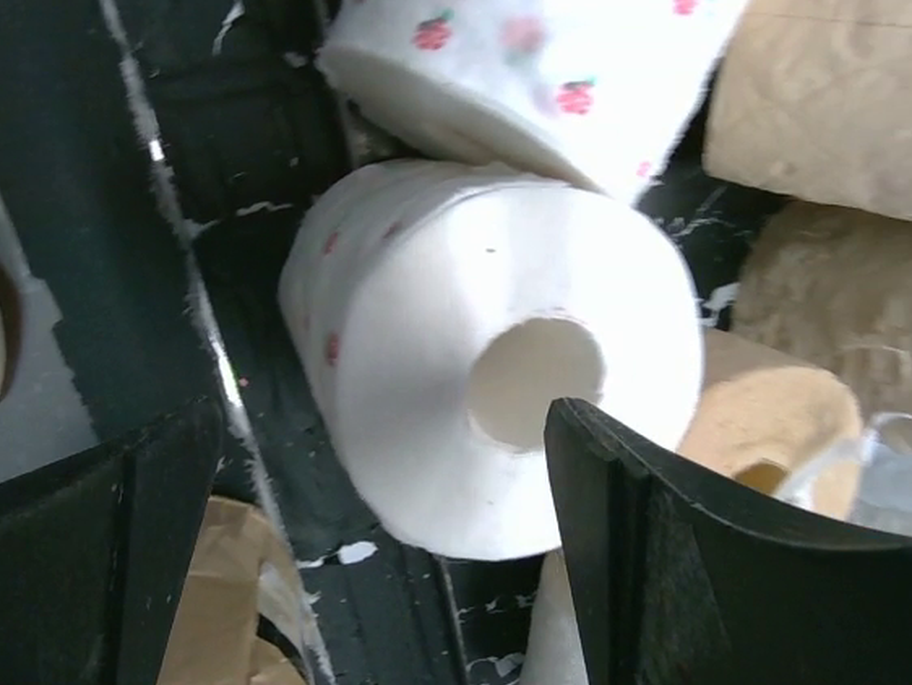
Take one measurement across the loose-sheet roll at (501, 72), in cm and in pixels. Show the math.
True size ≈ 11.7 cm
Edge pixels: (325, 72), (709, 72)
Size in pixels = 709 - 325 = 384 px
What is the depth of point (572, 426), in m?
0.127
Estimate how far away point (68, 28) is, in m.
0.207
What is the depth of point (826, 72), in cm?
20.3
